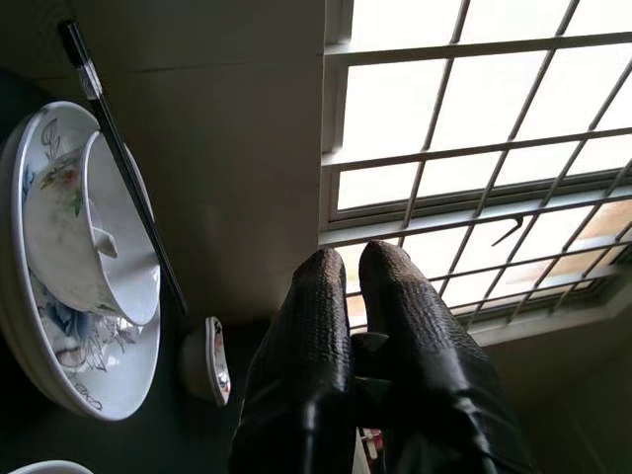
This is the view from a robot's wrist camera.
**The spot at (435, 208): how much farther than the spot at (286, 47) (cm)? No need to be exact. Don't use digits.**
forty-two centimetres

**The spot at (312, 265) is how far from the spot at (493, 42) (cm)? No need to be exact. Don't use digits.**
sixty-three centimetres

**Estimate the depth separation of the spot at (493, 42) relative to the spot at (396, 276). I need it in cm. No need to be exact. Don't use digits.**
fifty centimetres

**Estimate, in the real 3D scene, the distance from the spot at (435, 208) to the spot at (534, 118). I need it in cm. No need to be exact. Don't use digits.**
twenty-six centimetres

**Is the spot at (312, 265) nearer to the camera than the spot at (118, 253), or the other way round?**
the spot at (312, 265)

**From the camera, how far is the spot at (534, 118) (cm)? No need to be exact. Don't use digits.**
seventy-seven centimetres

